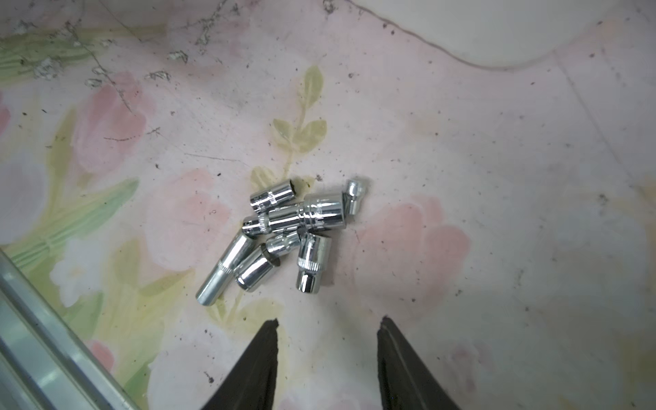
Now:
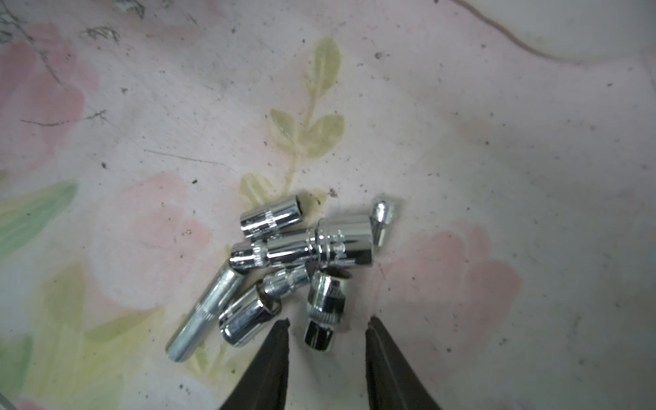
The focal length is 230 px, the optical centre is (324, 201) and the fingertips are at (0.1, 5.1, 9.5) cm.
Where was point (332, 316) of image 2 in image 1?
[317, 264]
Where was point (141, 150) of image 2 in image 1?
[182, 153]
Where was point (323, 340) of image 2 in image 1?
[310, 284]
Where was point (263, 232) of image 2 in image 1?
[266, 207]
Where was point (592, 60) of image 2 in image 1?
[515, 67]
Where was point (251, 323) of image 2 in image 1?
[258, 273]
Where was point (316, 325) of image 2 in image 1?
[305, 272]
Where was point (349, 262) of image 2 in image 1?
[326, 224]
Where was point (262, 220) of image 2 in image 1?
[265, 198]
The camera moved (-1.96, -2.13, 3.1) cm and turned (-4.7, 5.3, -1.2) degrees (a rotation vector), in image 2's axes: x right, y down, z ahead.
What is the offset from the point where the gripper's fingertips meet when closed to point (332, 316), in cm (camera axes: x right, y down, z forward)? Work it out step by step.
Match in image 1: (317, 264)
Lens distortion: small
With the camera's turn undone = (317, 264) rotated by (4.7, -5.3, 1.2) degrees = (295, 244)
Parallax in y = 244 − 316 = -72 px
Pixels from centre = 244 − 201 = 43 px
Depth = (focal length × move down − pixels from centre × move ahead) ÷ parallax = (230 × (-2.13) − 43 × 3.1) ÷ (-72) = (-489.9 − 133.3) ÷ (-72) = -623.2 ÷ (-72) = 8.7 cm
Right of the camera ≈ 0.3 cm
Down from the camera ≈ 4.0 cm
Offset = (right, down, depth) − fingertips = (0.3, 4.0, 8.7) − (0.1, 5.1, 9.5) = (0.2, -1.1, -0.8) cm
Between the fingers? maybe
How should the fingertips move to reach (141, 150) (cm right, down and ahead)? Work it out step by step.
Match in image 1: (182, 153)
Lens distortion: small
With the camera's turn undone = (182, 153) rotated by (4.7, -5.3, 1.2) degrees = (148, 126)
Parallax in y = 126 − 150 = -24 px
Pixels from centre = 126 − 201 = -75 px
Depth = (focal length × move down − pixels from centre × move ahead) ÷ parallax = (230 × (-2.13) − (-75) × 3.1) ÷ (-24) = (-489.9 − (-232.5)) ÷ (-24) = -257.4 ÷ (-24) = 10.7 cm
Right of the camera = (x − centre x) × depth ÷ focal length = (141 − 324) × 10.7 ÷ 230 = -8.5 cm
Down from the camera = (y − centre y) × depth ÷ focal length = (150 − 201) × 10.7 ÷ 230 = -2.4 cm
Offset = (right, down, depth) − fingertips = (-8.5, -2.4, 10.7) − (0.1, 5.1, 9.5) = (-8.6, -7.5, 1.2) cm
Between the fingers? no
